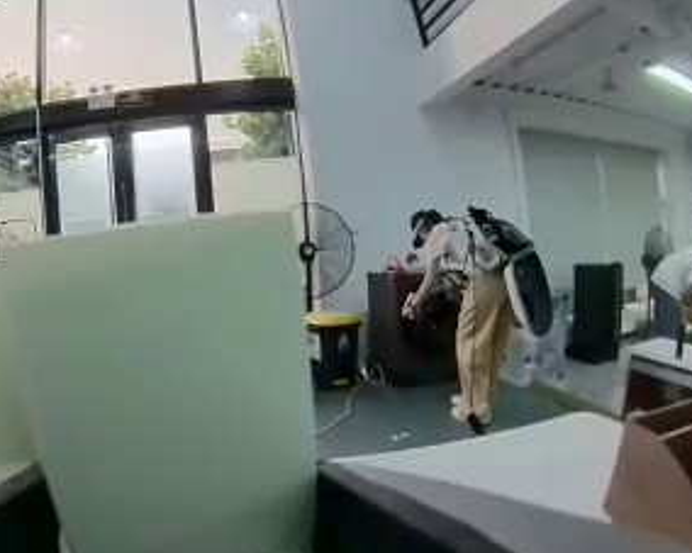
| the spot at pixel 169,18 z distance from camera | 2.98 meters |
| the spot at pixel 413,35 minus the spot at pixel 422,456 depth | 3.00 meters |
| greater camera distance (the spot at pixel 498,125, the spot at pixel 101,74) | The spot at pixel 498,125 |
